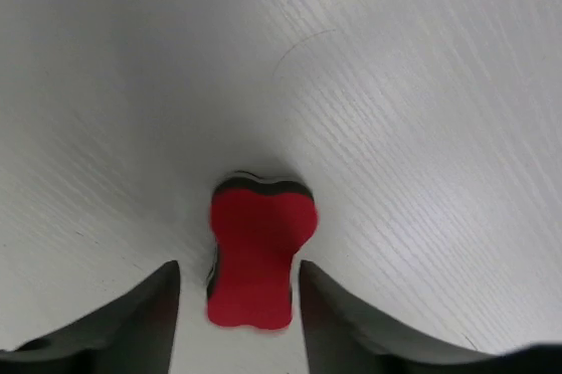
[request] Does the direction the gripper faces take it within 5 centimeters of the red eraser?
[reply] yes
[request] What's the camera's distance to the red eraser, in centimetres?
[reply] about 12.6 centimeters
